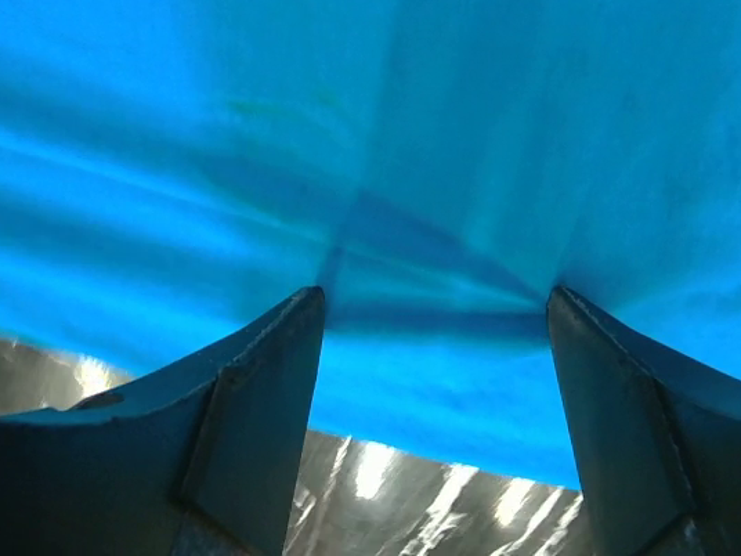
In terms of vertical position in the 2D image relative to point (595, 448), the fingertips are further up.
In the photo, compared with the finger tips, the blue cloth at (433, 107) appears higher.
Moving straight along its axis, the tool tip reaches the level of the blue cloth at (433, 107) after 0.02m.
